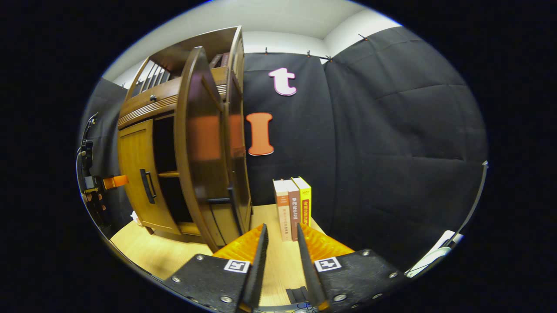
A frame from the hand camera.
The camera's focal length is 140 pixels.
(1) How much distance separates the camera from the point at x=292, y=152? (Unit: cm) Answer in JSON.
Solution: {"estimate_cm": 101.3}
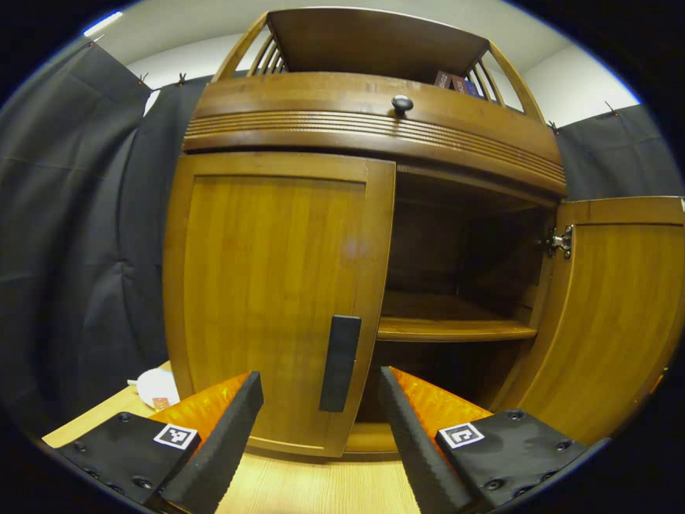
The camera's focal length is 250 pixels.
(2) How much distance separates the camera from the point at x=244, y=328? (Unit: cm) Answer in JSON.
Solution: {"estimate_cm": 27.5}
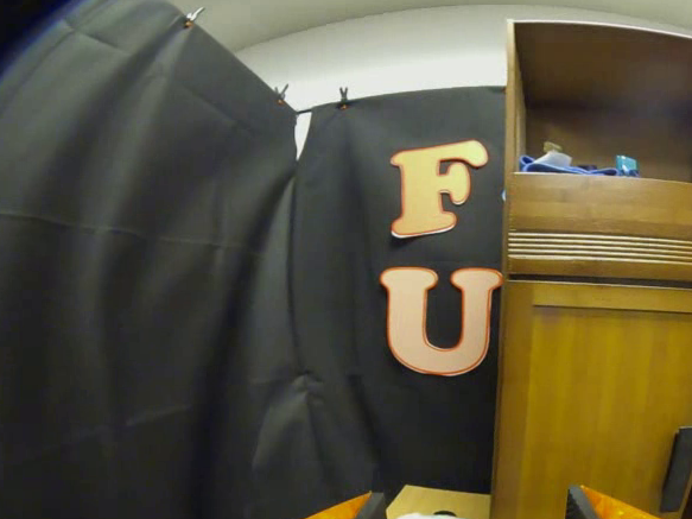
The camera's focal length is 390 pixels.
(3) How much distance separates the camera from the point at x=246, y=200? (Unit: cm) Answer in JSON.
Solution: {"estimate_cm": 106.0}
